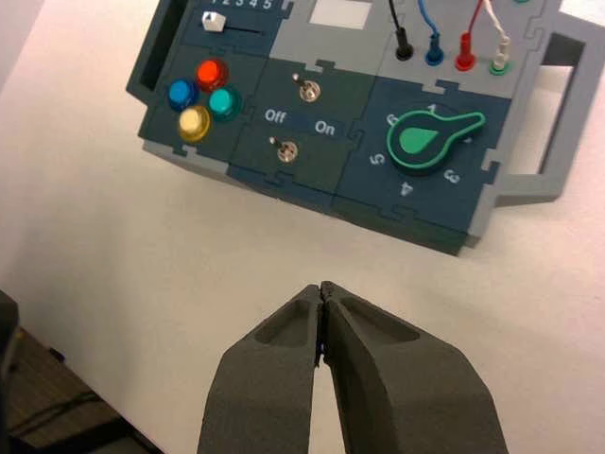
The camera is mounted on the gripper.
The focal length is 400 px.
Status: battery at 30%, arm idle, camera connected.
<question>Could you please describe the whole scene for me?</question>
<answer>A grey and dark panel of interlocking tiles sits on a pale surface, with coloured round buttons, toggle switches, a slider, a rotary dial and plugged-in wires. The dark jaws of a gripper reach in from the bottom of the view.</answer>
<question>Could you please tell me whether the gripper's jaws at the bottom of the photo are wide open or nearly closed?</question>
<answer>The gripper's jaws are nearly closed, with their tips almost touching.</answer>
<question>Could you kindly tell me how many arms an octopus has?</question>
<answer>Eight arms.</answer>
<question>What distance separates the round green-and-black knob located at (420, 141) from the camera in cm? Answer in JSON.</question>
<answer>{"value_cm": 28.6}</answer>
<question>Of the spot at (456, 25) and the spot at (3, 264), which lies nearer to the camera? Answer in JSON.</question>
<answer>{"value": "spot at (456, 25)"}</answer>
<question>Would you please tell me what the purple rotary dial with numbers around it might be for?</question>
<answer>The rotary dial is green, not purple.</answer>
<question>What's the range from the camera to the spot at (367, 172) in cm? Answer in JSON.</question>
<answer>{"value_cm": 30.8}</answer>
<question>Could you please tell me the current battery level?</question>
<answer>The battery is at 30%.</answer>
